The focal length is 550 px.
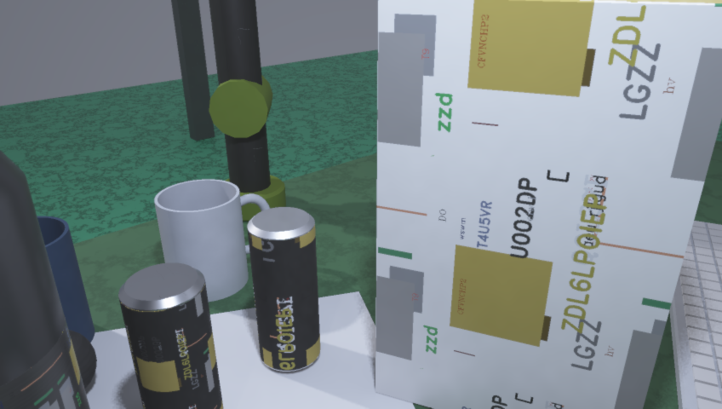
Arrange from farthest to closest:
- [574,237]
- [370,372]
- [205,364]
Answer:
1. [370,372]
2. [205,364]
3. [574,237]

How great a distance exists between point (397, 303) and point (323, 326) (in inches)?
5.69

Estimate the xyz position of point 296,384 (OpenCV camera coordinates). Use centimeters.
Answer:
(-5.3, 14.9, 45.8)

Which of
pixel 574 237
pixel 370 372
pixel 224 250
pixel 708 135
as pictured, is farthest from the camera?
pixel 224 250

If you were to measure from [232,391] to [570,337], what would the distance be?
0.872 feet

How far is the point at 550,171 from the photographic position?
326 millimetres

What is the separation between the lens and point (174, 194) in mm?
588

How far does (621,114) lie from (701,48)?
0.047m

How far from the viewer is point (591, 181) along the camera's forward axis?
31.9 cm

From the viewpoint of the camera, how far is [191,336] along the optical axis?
1.159 feet

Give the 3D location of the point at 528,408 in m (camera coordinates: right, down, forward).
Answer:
(0.120, 0.146, 0.398)

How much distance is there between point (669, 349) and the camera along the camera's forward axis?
0.497 metres

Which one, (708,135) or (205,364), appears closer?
(708,135)

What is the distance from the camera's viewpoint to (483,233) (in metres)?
0.358

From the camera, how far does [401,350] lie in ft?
1.385

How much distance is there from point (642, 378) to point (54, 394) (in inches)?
13.39

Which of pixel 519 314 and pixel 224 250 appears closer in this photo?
pixel 519 314

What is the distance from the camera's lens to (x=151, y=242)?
27.02 inches

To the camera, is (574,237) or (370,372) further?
(370,372)

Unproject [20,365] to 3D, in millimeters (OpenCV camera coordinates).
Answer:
(-151, 71, 246)

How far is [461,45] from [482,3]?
0.025 m

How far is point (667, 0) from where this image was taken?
283 mm

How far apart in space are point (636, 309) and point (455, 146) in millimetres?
149
